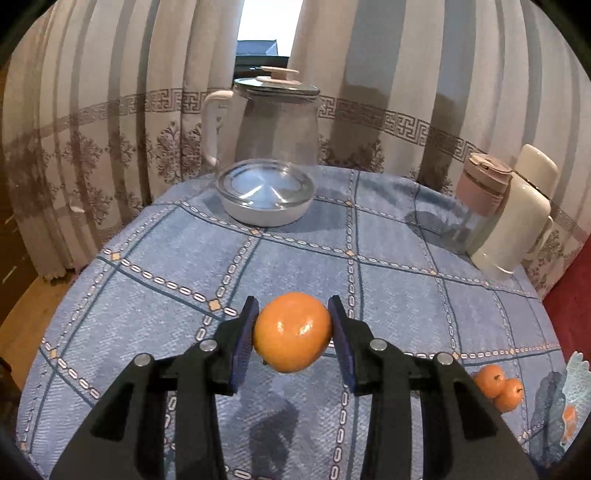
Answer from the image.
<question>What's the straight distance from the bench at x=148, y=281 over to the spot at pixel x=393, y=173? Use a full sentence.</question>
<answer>The Euclidean distance from the bench at x=148, y=281 to the spot at pixel x=393, y=173 measures 438 millimeters.</answer>
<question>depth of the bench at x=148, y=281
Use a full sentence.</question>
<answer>Measured from the camera, the bench at x=148, y=281 is 188 millimeters away.</answer>
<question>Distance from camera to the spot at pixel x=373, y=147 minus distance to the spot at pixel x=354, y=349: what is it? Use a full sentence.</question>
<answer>The spot at pixel x=373, y=147 is farther from the camera than the spot at pixel x=354, y=349 by 369 millimeters.</answer>
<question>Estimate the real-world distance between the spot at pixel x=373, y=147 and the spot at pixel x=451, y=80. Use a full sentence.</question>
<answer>Going straight from the spot at pixel x=373, y=147 to the spot at pixel x=451, y=80 covers 268 millimeters.</answer>
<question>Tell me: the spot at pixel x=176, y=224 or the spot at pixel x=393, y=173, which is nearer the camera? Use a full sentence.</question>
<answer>Between the spot at pixel x=176, y=224 and the spot at pixel x=393, y=173, the one closer to the camera is the spot at pixel x=176, y=224.</answer>
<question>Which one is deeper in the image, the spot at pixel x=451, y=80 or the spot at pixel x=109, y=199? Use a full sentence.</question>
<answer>In this photo, of the spot at pixel x=109, y=199 and the spot at pixel x=451, y=80, the more distant one is the spot at pixel x=109, y=199.</answer>
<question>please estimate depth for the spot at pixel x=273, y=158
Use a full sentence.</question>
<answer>The z-distance from the camera to the spot at pixel x=273, y=158 is 313 millimeters.</answer>
